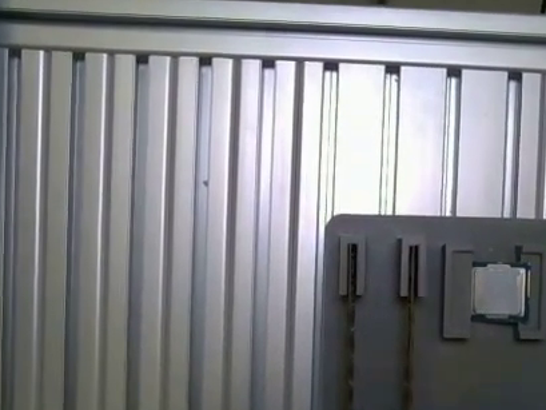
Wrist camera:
Prompt: Left or right: which direction should I push the square silvery processor chip @ (499, 290) to widen its gap from the photo's centre line?
Response: right

Prompt: If this image loads line by line from the bottom up, which of the ram @ (351, 355) or the square silvery processor chip @ (499, 290) appears on screen first?
Response: the ram

Prompt: Which direction, right or left in the image, do you nudge the square silvery processor chip @ (499, 290) to move it farther from the ram @ (351, 355)?
Response: right

Prompt: Right or left: which direction should I push the pale grey moulded holder @ (497, 395) to close its gap with the photo's centre line?
Response: left

